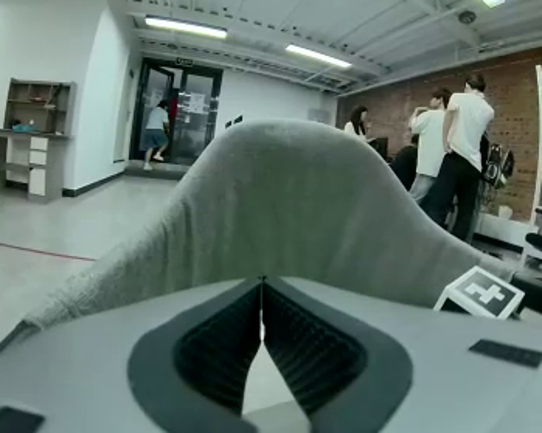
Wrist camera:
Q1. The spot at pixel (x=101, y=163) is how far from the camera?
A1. It's roughly 2.91m from the lens.

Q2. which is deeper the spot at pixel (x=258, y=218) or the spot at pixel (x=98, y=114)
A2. The spot at pixel (x=98, y=114), I'd say.

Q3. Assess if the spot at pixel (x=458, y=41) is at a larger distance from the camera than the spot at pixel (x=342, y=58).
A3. no

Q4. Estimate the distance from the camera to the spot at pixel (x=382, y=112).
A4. Depth: 4.02m.

